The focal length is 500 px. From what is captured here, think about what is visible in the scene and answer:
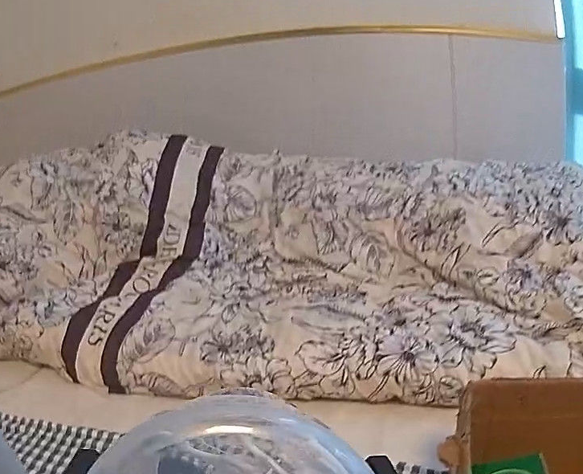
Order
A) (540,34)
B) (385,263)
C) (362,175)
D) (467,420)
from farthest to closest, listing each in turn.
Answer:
(540,34), (362,175), (385,263), (467,420)

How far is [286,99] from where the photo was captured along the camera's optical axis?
137.7 centimetres

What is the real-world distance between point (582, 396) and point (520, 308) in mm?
292

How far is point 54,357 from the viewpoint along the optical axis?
2.563 feet

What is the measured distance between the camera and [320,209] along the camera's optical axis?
101.3 cm

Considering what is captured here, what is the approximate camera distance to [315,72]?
4.405 feet

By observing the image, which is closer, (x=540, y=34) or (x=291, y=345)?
(x=291, y=345)

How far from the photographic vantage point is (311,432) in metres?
0.08

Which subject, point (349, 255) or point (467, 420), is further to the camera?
point (349, 255)

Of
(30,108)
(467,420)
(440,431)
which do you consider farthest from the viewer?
(30,108)

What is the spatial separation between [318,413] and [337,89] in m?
0.95

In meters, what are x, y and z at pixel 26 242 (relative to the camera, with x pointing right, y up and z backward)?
(-0.579, 0.007, -0.984)

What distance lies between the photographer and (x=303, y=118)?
1384mm

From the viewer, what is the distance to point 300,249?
0.96 metres

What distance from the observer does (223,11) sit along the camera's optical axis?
1.35m

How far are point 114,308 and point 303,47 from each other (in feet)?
2.93

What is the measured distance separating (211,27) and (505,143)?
88.7 cm

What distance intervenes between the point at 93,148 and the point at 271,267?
1.901 ft

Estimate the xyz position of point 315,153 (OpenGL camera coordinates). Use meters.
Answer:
(0.072, 0.239, -1.400)

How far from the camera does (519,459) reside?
0.38 meters

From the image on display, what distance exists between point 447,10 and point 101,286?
112.5cm

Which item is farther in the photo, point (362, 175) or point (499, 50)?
point (499, 50)

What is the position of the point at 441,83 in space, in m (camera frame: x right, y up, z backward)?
(0.412, 0.432, -1.280)
